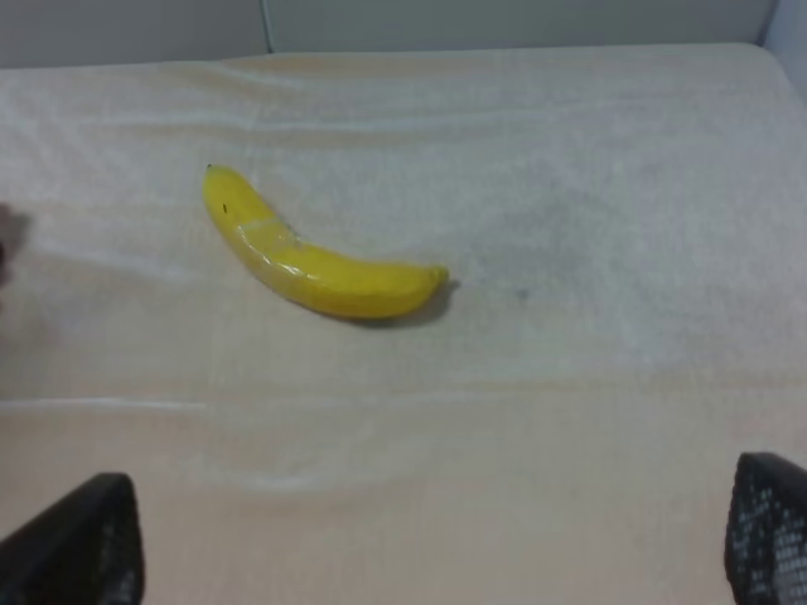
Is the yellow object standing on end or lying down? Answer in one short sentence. It is lying down.
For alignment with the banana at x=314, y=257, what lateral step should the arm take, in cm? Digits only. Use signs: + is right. -5
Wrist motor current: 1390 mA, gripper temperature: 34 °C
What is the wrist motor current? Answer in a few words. 1390 mA
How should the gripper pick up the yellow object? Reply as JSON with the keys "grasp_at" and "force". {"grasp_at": "across the middle", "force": "gentle"}
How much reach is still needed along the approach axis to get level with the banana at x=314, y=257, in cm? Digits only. 33
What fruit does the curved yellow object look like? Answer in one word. Banana
